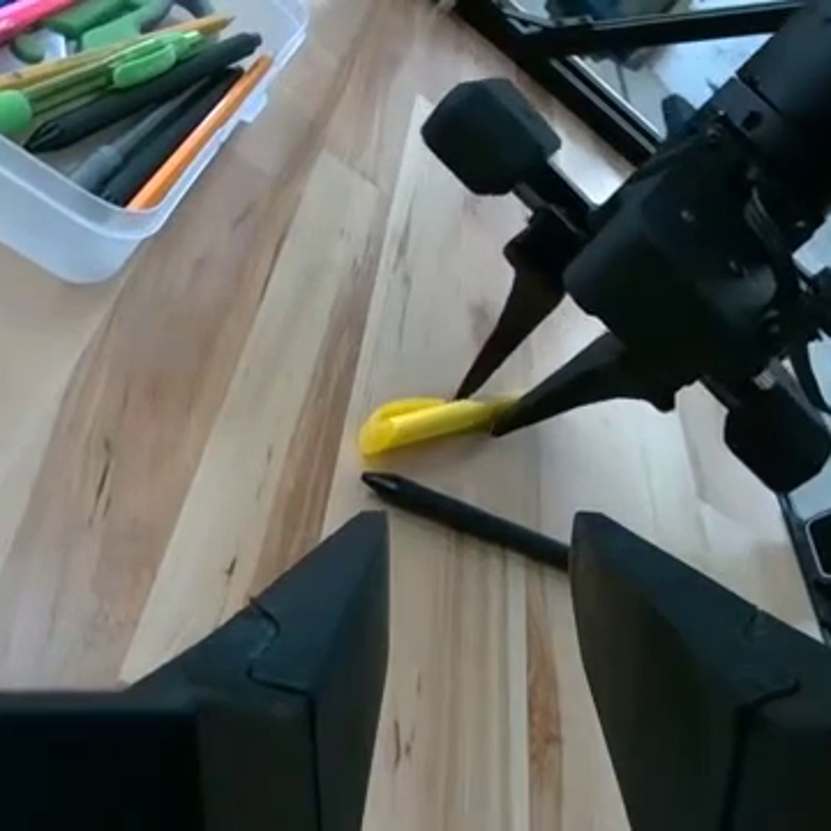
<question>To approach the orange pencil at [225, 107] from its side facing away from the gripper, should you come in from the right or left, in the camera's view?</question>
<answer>left</answer>
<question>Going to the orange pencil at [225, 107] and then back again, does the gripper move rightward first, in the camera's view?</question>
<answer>no</answer>
